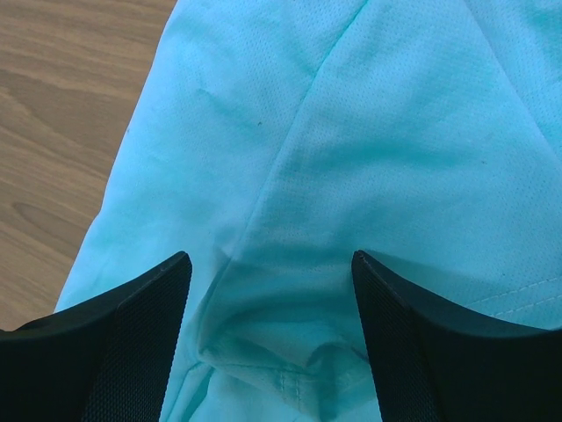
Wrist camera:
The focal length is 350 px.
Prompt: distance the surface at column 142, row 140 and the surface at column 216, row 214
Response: 5.5 centimetres

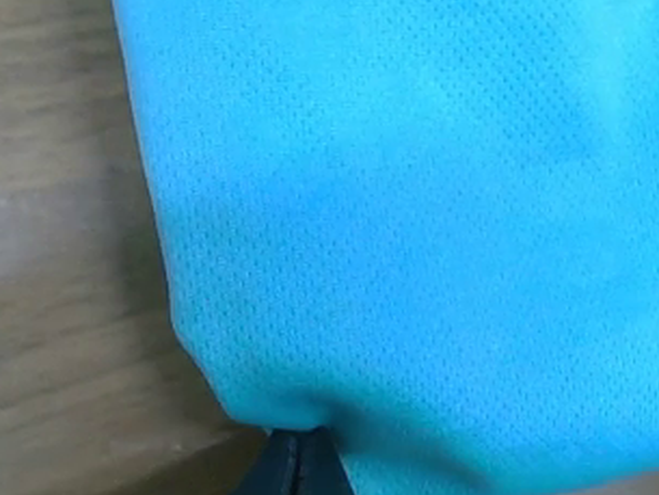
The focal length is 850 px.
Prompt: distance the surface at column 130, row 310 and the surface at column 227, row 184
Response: 2.8 centimetres

